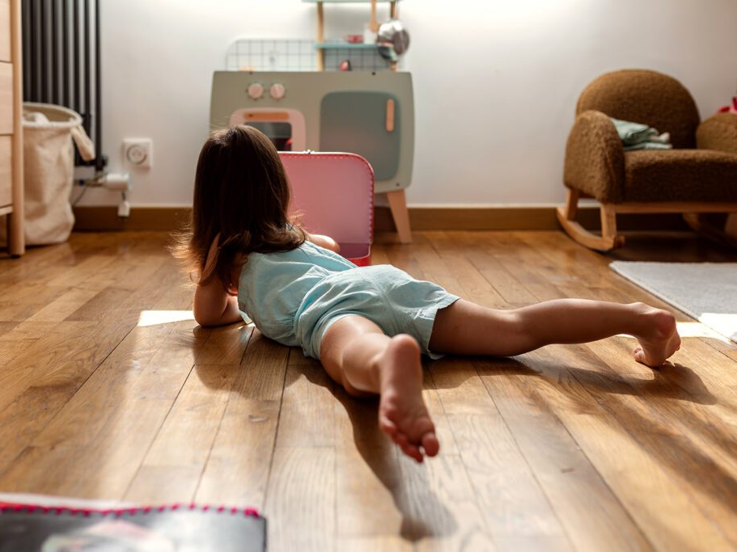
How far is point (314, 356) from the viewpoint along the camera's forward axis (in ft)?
4.95

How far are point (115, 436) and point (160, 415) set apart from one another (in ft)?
0.30

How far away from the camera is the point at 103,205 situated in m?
3.22

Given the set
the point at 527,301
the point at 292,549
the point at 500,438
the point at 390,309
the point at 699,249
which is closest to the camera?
the point at 292,549

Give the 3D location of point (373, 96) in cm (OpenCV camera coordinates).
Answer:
(2, -60, 293)

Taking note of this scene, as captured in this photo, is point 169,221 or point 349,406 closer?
point 349,406

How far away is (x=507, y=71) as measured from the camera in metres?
3.27

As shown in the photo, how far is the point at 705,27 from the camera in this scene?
10.7ft

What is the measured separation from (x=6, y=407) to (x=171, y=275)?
1.09 metres

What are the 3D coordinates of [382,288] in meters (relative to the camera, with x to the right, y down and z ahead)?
(0.02, 0.02, 1.41)

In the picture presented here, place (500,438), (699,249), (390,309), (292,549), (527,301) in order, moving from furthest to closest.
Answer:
(699,249) > (527,301) > (390,309) > (500,438) > (292,549)

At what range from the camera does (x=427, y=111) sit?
3.28 meters

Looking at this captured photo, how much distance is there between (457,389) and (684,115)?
2124 millimetres

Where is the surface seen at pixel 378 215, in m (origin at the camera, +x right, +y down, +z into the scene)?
(0.04, -0.22, 3.26)

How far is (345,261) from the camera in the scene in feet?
5.33

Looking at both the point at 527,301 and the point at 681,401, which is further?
the point at 527,301

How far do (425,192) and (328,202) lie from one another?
1200 mm

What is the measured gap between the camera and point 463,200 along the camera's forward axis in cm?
335

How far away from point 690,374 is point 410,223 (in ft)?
6.31

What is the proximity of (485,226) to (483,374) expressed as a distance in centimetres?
193

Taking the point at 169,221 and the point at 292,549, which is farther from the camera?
the point at 169,221

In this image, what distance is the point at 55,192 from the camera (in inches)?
111

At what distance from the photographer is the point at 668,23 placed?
3.26 meters
